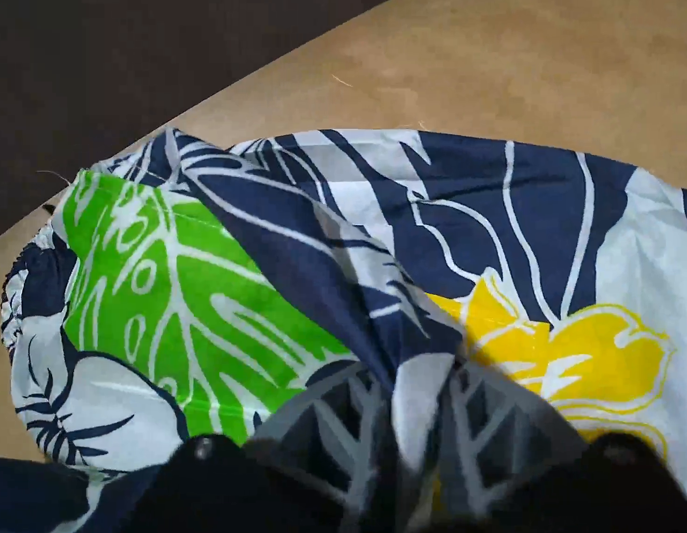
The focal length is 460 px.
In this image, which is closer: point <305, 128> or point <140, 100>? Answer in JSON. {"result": "point <305, 128>"}
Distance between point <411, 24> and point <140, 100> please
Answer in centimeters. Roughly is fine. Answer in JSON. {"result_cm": 70}
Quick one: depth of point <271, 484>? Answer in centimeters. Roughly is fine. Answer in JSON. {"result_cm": 8}
